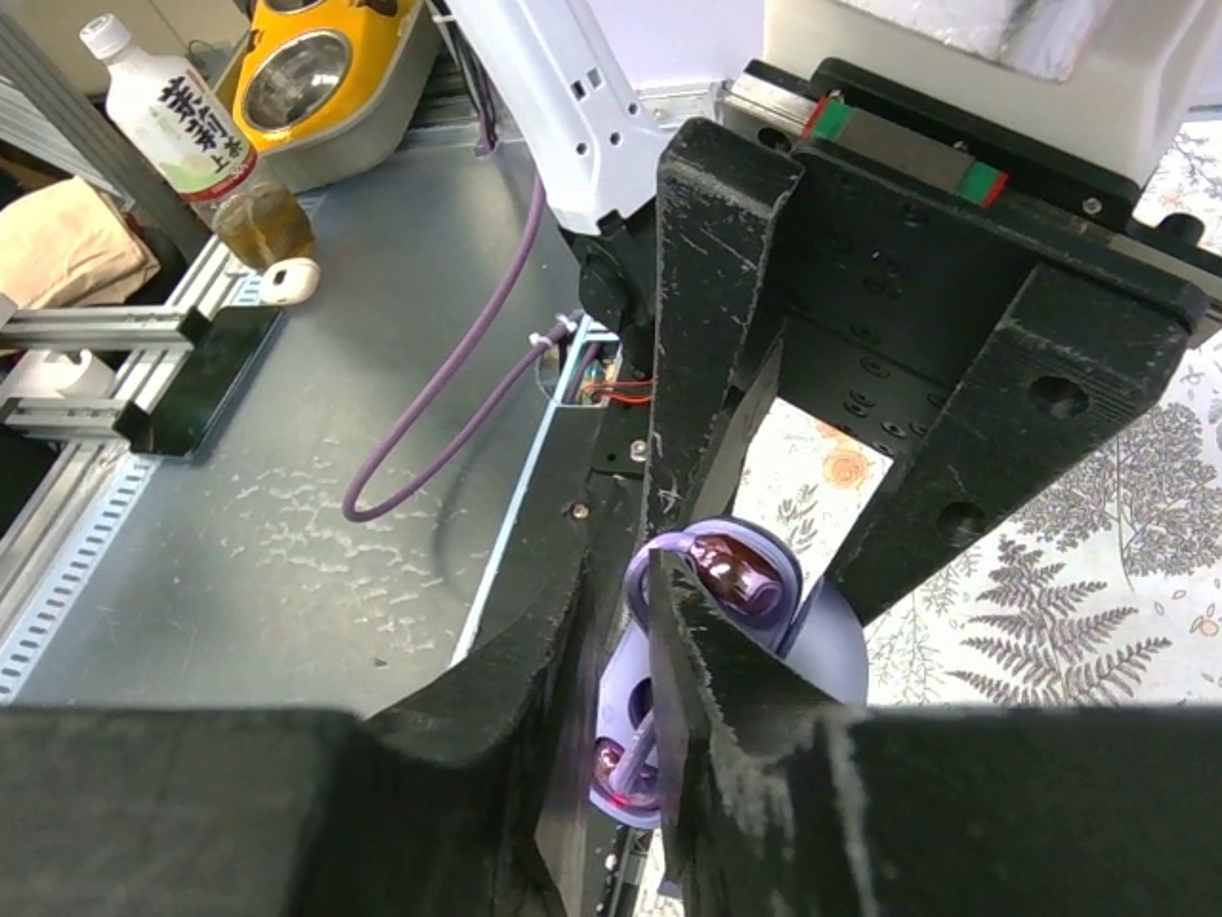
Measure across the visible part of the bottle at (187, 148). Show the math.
Real span ≈ 7.1 cm
Opposite edges: (162, 172), (227, 113)
Span in the image = √((227 − 162)² + (172 − 113)²) = 88 px
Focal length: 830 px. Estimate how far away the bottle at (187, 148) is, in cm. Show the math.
Distance = focal length × real span / span in the image = 830 × 7.1 / 88 = 67.0 cm
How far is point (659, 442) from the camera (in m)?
0.166
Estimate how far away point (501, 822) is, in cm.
4.8
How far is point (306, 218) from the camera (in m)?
0.764
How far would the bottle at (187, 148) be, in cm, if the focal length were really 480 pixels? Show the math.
Distance = focal length × real span / span in the image = 480 × 7.1 / 88 = 38.7 cm
